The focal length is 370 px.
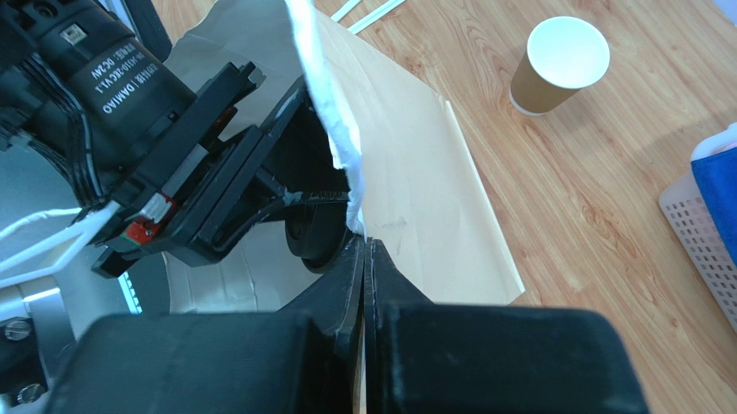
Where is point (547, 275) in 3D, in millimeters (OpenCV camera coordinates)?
(215, 82, 432)

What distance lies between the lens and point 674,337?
1.367ft

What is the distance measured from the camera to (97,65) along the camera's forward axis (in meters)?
0.13

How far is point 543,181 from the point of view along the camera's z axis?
46.0 cm

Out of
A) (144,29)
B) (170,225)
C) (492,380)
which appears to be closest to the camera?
(492,380)

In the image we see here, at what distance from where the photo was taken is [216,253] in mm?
117

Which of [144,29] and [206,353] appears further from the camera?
[144,29]

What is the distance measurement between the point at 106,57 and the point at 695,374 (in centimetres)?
58.8

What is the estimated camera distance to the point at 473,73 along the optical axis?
1.625 ft

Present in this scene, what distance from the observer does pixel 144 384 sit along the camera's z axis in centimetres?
3.0

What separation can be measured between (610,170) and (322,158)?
0.44m

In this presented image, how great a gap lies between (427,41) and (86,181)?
1.551 ft

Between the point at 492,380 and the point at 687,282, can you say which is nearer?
the point at 492,380

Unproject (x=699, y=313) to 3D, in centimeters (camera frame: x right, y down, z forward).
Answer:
(38.7, 12.4, 42.4)

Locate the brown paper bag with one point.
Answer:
[424,172]

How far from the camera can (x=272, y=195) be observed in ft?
0.45

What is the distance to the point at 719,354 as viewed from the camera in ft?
1.35

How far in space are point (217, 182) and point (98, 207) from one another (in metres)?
0.05
